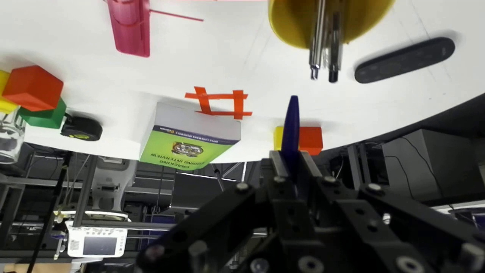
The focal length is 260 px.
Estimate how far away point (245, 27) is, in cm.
31.4
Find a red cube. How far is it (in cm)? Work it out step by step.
Location: (32, 89)
Endpoints: (24, 107), (43, 69)
Size in the image = √((43 − 24)² + (107 − 69)²) = 42 px
Actual size ≈ 6.7 cm
Depth = focal length × actual size / size in the image = 260 × 6.7 / 42 = 41.5 cm
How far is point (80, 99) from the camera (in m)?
0.478
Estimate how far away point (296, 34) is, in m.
0.208
